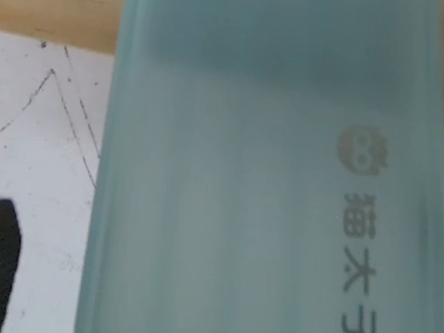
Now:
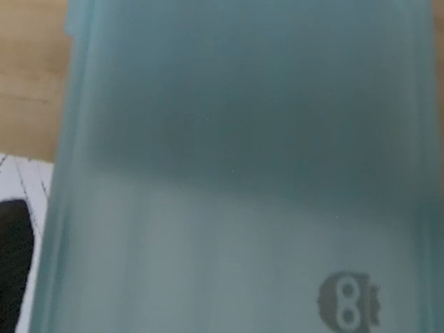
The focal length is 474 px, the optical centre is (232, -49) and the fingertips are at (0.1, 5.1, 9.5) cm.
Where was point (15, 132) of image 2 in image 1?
[77, 27]
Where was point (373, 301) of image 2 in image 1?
[382, 149]
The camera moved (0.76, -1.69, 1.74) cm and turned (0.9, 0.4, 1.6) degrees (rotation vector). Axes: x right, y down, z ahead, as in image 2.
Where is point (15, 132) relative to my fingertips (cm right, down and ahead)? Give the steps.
Same point in image 1: (77, 27)
Lens distortion: small
Corrected for the turn = (77, 27) rotated by (-0.9, -0.4, -1.6) degrees = (75, 39)
Parallax in y = 39 - 132 = -93 px
Pixels from centre = 39 - (-49) = 88 px
Depth = (focal length * move down - pixels from centre * move ahead) / parallax = (474 * (-1.69) - 88 * 1.74) / (-93) = (-801.06 - 153.12) / (-93) = -954.18 / (-93) = 10.3 cm
Right of the camera ~ -4.7 cm
Down from the camera ~ 3.7 cm
From the fingertips = (right, down, depth) - fingertips = (-4.7, 3.7, 10.3) - (0.1, 5.1, 9.5) = (-4.8, -1.4, 0.8) cm
Would the fingertips close on that exact spot? maybe
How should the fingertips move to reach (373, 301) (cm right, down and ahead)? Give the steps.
Same point in image 1: (382, 149)
Lens distortion: small
Corrected for the turn = (382, 149) rotated by (-0.9, -0.4, -1.6) degrees = (385, 153)
Parallax in y = 153 - 301 = -148 px
Pixels from centre = 153 - (-49) = 202 px
Depth = (focal length * move down - pixels from centre * move ahead) / parallax = (474 * (-1.69) - 202 * 1.74) / (-148) = (-801.06 - 351.48) / (-148) = -1152.54 / (-148) = 7.8 cm
Right of the camera ~ 2.3 cm
Down from the camera ~ 5.4 cm
From the fingertips = (right, down, depth) - fingertips = (2.3, 5.4, 7.8) - (0.1, 5.1, 9.5) = (2.2, 0.3, -1.7) cm
Would the fingertips close on that exact spot? maybe
